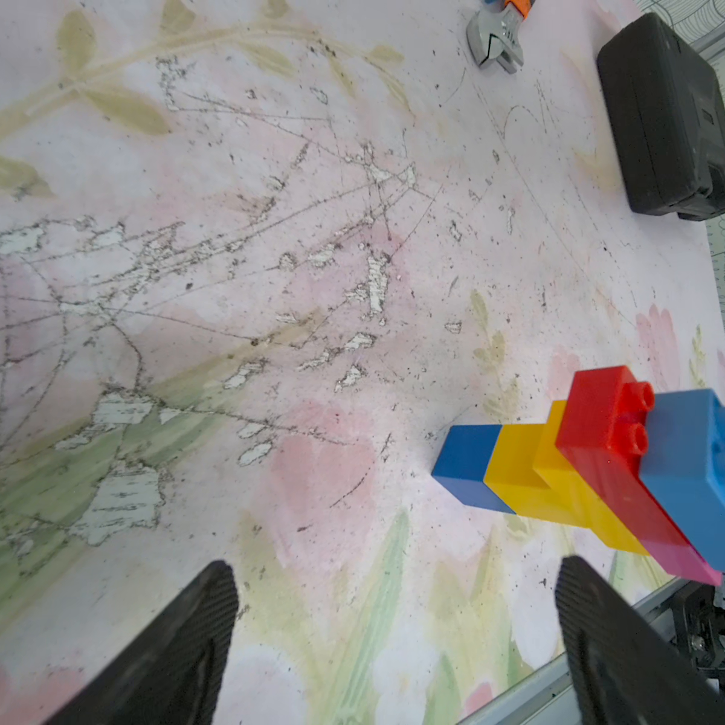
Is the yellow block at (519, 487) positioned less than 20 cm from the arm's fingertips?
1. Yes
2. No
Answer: 1
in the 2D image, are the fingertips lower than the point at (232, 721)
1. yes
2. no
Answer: 2
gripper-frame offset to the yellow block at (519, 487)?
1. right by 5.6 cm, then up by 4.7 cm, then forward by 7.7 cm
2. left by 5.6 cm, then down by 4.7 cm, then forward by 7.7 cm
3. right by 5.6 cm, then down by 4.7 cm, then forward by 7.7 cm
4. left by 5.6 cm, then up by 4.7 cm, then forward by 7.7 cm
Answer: 3
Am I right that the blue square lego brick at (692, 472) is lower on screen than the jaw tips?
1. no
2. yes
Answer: 1
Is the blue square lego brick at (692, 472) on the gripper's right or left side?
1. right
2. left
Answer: 1
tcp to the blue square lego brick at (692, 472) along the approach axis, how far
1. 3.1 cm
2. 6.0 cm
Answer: 1
